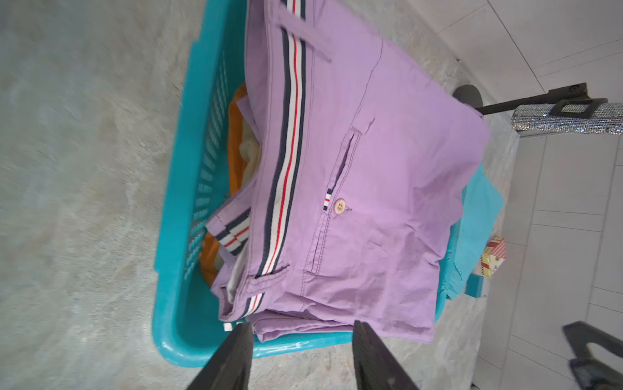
the surface at (367,143) camera range:
21.9 centimetres.
Euclidean the surface at (529,348)–the surface at (367,143):
77.1 centimetres.
the surface at (340,77) distance from viewpoint:
17.8 centimetres.
more distant of the surface at (454,336) / the surface at (352,188):
The surface at (454,336).
depth reading for the surface at (58,325):
18.7 centimetres.
the surface at (359,172) observed depth:
22.1 centimetres.
3D dist the surface at (454,336) to the surface at (352,188):
57.3 centimetres.
